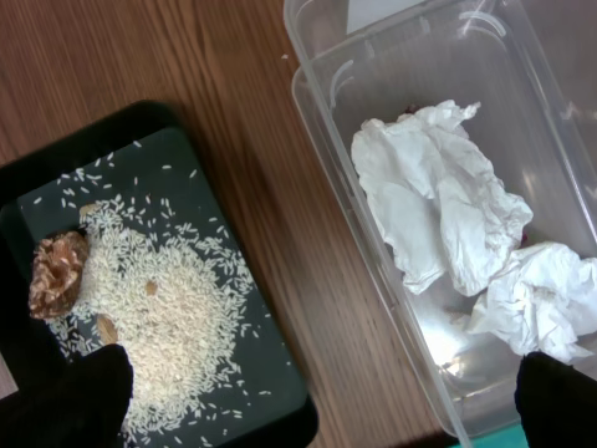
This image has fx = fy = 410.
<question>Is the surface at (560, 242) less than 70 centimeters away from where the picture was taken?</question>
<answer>yes</answer>
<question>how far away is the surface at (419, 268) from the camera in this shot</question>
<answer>29.8 centimeters</answer>
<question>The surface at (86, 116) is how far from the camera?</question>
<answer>33.2 centimeters</answer>
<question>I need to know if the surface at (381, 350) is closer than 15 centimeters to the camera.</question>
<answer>no</answer>
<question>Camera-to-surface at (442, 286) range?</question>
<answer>31.4 centimeters</answer>
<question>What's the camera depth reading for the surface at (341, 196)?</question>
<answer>32.1 centimeters</answer>
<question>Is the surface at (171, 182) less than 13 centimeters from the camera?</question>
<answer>no</answer>
